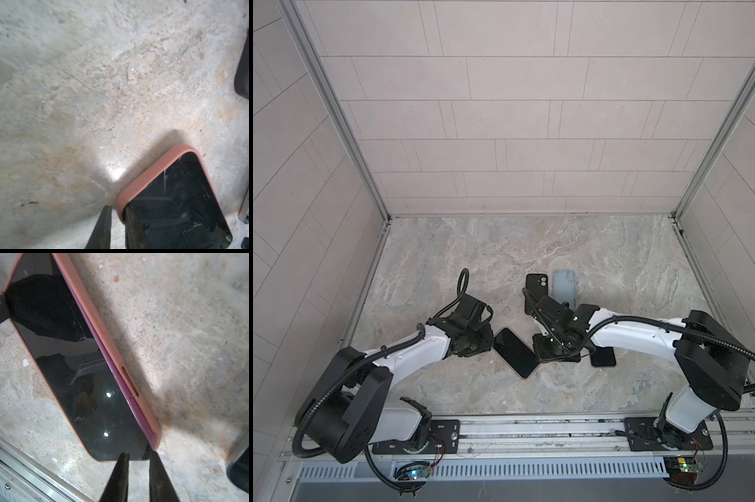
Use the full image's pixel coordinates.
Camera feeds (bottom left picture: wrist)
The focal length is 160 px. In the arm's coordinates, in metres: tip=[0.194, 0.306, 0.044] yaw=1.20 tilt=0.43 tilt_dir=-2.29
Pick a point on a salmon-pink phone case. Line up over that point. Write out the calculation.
Salmon-pink phone case: pixel (88, 299)
Going straight down, the gripper lands at: (144, 441)
Offset right in the picture ≈ -0.040 m
Offset up in the picture ≈ 0.086 m
Picture right, in the arm's axes = (cos(yaw), sin(yaw)) = (cos(1.20), sin(1.20)) = (0.362, 0.932)
Picture up, in the arm's axes = (-sin(yaw), cos(yaw)) = (-0.932, 0.362)
Move = offset right × picture right + offset up × picture up = -0.040 × (0.362, 0.932) + 0.086 × (-0.932, 0.362) = (-0.095, -0.006) m
Goal = tip + move = (0.194, 0.306) + (-0.095, -0.006) = (0.099, 0.300) m
Length of the move = √((-0.095)² + (-0.006)²) = 0.095 m
Lined up before moving (within 0.02 m)? 0.095 ≥ 0.02, so no
